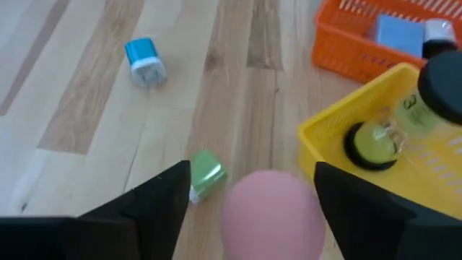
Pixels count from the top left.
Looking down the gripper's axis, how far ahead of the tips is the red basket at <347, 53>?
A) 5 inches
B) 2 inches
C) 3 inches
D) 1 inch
A) 5 inches
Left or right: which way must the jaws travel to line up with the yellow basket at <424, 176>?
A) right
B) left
A) right
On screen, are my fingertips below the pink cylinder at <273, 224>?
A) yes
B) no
B) no
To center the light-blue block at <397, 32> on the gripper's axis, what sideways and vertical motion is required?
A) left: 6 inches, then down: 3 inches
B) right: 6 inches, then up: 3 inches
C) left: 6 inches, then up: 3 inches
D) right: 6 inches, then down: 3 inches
B) right: 6 inches, then up: 3 inches
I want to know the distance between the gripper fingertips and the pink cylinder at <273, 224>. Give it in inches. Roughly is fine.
1 inch
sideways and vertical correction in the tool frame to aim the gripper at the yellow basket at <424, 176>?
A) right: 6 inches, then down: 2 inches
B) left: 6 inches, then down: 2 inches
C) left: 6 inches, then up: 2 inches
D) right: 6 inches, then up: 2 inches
A) right: 6 inches, then down: 2 inches
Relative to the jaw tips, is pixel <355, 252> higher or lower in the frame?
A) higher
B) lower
B) lower
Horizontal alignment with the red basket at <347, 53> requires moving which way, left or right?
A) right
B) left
A) right
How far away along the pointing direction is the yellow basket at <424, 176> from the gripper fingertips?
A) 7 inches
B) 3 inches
B) 3 inches
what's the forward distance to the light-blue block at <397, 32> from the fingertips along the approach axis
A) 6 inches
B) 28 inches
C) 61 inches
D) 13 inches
A) 6 inches
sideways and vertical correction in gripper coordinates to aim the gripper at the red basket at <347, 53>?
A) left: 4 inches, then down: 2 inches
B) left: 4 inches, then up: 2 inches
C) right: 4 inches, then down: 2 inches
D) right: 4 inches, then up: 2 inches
D) right: 4 inches, then up: 2 inches
